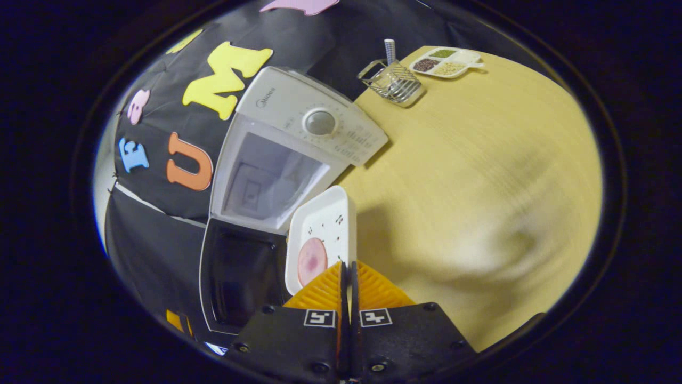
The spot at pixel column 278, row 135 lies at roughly 25 cm from the camera.
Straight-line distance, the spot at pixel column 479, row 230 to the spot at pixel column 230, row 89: 76 cm.
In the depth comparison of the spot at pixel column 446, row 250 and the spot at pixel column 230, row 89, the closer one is the spot at pixel column 446, row 250.
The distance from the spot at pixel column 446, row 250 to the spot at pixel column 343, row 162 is 26 cm.
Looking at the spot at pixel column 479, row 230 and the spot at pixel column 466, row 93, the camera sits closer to the spot at pixel column 479, row 230.
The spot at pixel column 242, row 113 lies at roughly 17 cm from the camera.
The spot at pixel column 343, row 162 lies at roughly 33 cm from the camera.
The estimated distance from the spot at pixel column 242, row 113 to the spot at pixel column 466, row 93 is 34 cm.
